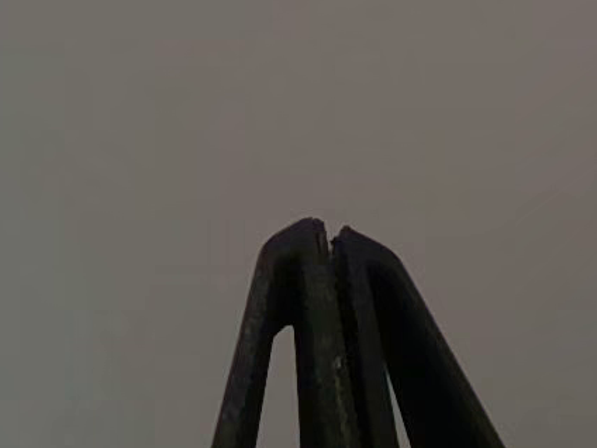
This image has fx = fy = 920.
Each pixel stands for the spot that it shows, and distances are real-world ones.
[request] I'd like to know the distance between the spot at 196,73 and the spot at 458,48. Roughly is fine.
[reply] ~14 cm
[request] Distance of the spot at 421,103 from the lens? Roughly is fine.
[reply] ~52 cm
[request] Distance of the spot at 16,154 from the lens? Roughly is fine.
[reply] ~53 cm
